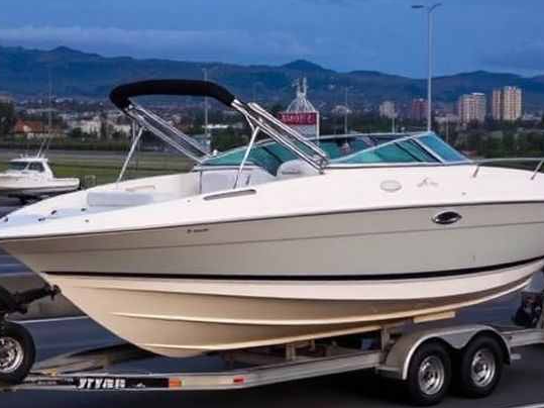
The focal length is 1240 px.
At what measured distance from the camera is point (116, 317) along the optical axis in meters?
9.71

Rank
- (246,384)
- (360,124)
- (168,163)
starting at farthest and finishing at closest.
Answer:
1. (360,124)
2. (168,163)
3. (246,384)

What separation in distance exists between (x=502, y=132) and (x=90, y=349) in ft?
120

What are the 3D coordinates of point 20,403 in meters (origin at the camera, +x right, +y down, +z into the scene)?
(-2.22, 1.76, 11.05)

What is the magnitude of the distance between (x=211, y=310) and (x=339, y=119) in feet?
56.5

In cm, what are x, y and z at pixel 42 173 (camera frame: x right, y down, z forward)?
(-1051, -142, 5723)

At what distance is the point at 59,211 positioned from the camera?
1076cm

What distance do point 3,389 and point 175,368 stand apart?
10.9 feet

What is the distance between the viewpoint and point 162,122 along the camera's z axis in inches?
469

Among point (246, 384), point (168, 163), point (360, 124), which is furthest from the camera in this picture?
point (360, 124)

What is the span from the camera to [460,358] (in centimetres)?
1138

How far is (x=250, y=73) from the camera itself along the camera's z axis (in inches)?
1697

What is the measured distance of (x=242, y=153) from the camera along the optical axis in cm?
1179

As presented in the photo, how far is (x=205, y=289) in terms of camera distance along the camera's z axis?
9805 mm

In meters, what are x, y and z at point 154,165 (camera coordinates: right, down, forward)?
(-1.64, -0.55, 17.42)

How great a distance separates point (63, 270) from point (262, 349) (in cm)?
215

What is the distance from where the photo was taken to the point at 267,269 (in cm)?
999

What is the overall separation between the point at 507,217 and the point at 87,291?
4076mm

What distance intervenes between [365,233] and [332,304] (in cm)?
67

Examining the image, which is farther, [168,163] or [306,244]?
[168,163]

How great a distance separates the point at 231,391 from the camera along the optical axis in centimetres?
1188

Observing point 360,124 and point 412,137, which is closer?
point 412,137

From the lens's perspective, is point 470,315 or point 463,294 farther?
point 470,315
